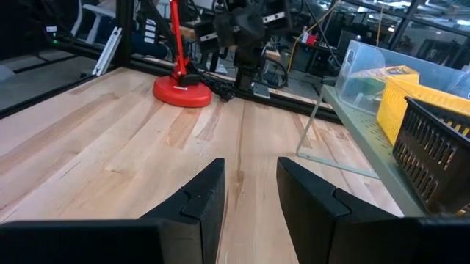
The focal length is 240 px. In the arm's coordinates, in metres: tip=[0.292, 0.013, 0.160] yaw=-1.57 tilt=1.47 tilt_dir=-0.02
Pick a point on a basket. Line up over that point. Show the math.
Basket: at (431, 149)
Where the gripper would land: below the picture
Gap right in the picture ≈ 0.130 m
Gap up in the picture ≈ 0.053 m
Picture right, in the arm's axes = (cos(yaw), sin(yaw)) = (cos(-1.57), sin(-1.57)) = (0.001, -1.000)
Picture up, in the arm's axes = (-sin(yaw), cos(yaw)) = (1.000, 0.001)
Move = gap right × picture right + gap up × picture up = 0.130 × (0.001, -1.000) + 0.053 × (1.000, 0.001) = (0.053, -0.130) m
Goal = tip + move = (0.292, 0.013) + (0.053, -0.130) = (0.345, -0.117) m
Length of the move = √(0.053² + (-0.130)²) = 0.140 m
Lined up before the move (within 0.02 m)? 0.140 ≥ 0.02, so no
